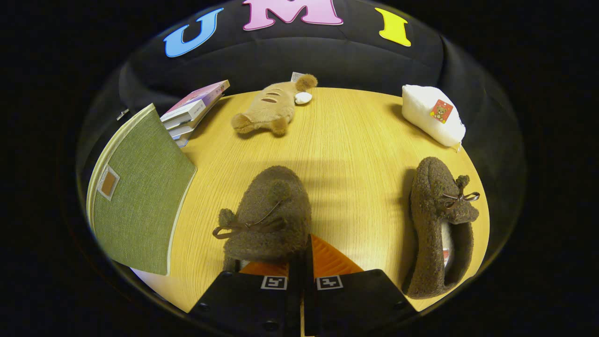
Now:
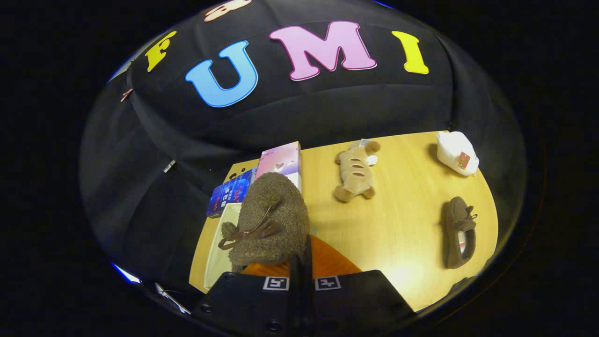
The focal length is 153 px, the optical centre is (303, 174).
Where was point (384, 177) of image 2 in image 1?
[316, 120]
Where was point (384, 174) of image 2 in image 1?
[317, 118]
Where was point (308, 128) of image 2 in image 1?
[249, 73]
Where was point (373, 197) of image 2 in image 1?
[285, 135]
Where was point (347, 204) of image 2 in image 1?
[247, 141]
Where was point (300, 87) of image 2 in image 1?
[250, 35]
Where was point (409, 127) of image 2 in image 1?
[374, 89]
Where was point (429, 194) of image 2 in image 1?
[384, 151]
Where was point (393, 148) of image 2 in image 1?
[341, 96]
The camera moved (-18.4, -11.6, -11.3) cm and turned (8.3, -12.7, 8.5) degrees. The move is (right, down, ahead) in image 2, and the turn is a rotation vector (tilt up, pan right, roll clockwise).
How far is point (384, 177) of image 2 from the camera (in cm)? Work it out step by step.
Same point in image 1: (316, 120)
Lens distortion: too large to triangulate
Depth ≈ 44.9 cm
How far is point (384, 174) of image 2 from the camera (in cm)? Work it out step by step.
Same point in image 1: (317, 118)
Lens distortion: too large to triangulate
Depth ≈ 45.6 cm
